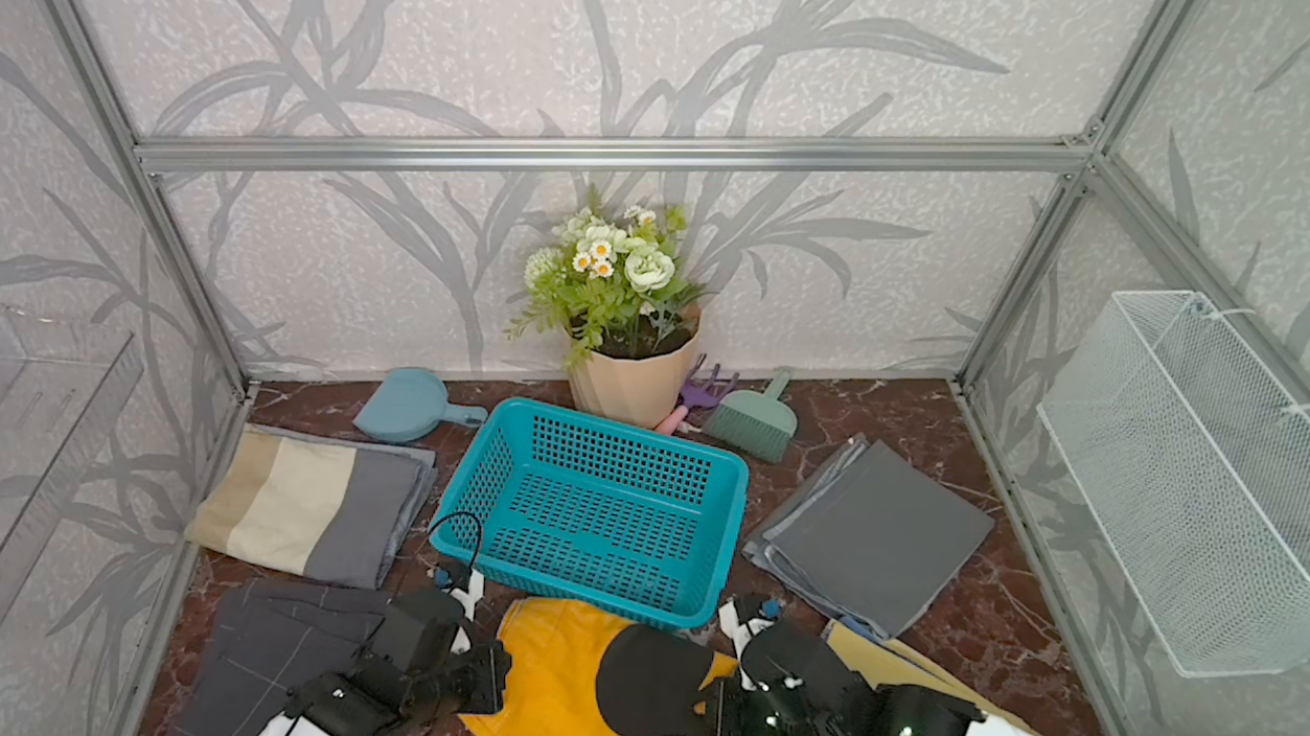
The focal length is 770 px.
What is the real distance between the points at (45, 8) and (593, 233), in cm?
62.4
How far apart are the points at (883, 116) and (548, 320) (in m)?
0.487
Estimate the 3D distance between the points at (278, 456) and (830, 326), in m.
0.859
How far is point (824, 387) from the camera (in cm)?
123.3
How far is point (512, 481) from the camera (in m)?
1.091
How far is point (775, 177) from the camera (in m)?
1.026
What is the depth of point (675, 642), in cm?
87.5
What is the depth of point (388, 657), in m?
0.637
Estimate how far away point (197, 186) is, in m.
1.012
